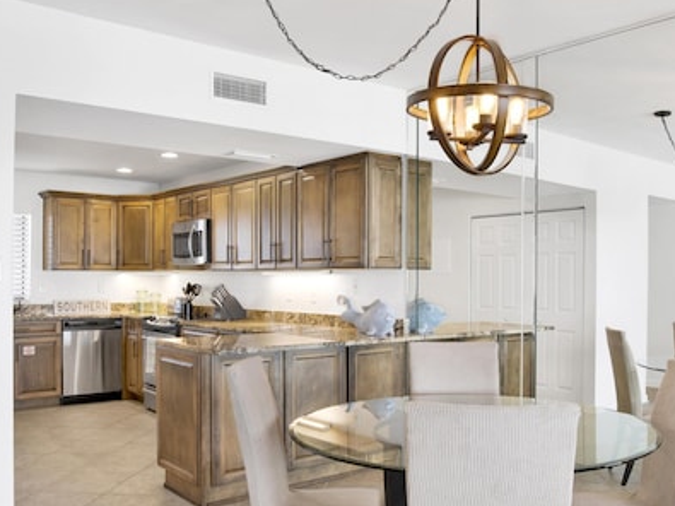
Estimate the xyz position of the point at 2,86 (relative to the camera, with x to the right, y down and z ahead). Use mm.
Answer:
(-1544, -769, 3365)

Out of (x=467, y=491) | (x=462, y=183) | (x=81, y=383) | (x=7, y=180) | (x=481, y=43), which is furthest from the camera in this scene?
(x=81, y=383)

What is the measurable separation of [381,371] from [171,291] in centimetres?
418

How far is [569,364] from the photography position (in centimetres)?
414

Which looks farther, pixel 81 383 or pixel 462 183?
pixel 81 383

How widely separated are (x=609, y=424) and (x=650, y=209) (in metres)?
1.51

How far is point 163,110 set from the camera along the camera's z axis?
12.6 ft

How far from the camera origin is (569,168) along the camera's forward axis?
4.16 m

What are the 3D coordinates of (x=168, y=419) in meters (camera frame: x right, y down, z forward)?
(-1.00, 1.00, 4.21)

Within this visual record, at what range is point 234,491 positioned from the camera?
396 cm

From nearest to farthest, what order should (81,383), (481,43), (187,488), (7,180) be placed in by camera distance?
1. (481,43)
2. (7,180)
3. (187,488)
4. (81,383)

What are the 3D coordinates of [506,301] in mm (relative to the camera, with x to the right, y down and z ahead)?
(1123, 323, 4548)

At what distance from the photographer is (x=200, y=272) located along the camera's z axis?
7614 mm

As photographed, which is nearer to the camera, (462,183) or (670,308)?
(670,308)

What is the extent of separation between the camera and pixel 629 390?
351 centimetres

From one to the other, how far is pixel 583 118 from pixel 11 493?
3.65 meters

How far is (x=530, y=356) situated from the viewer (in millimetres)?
4400

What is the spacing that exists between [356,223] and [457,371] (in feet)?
6.47

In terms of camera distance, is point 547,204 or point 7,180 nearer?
point 7,180

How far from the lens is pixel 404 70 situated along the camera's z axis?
14.7 ft

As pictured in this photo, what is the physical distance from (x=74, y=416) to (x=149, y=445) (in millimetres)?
1480

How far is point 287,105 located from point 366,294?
72.1 inches

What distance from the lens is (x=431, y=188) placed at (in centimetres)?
519
